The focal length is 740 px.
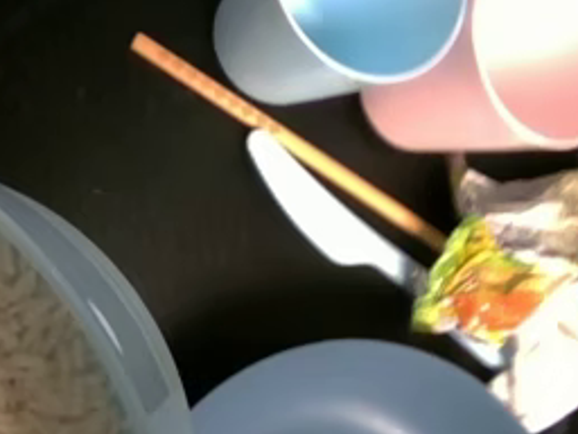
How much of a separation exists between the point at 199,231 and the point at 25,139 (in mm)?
80

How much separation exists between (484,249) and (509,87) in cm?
6.7

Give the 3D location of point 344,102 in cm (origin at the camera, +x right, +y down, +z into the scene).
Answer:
(2.3, -5.1, 34.2)

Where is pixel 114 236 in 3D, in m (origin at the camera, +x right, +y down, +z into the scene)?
(-0.071, 0.008, 0.290)

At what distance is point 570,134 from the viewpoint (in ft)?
0.945

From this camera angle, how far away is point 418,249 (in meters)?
0.349

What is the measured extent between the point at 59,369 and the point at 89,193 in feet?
0.591

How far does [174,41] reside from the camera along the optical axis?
309 millimetres

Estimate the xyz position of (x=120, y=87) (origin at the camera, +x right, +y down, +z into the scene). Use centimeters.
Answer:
(-7.0, -5.3, 29.7)

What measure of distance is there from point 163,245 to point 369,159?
105 mm

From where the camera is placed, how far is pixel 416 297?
34.8 cm

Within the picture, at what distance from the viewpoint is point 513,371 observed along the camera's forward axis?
34.2cm

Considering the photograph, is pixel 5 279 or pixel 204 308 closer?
pixel 5 279

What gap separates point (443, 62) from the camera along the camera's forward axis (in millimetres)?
275

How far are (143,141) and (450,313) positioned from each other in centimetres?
15.0

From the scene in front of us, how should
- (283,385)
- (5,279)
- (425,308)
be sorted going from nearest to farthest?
1. (5,279)
2. (283,385)
3. (425,308)

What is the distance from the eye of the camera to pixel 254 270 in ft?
1.036

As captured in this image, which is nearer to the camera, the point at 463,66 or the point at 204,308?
the point at 463,66

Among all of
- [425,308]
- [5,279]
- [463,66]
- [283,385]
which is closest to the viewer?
[5,279]

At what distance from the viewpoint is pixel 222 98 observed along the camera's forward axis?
1.024 ft

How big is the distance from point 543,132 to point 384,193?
0.078m

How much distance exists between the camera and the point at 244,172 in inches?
12.52

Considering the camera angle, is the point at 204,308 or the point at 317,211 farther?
the point at 317,211
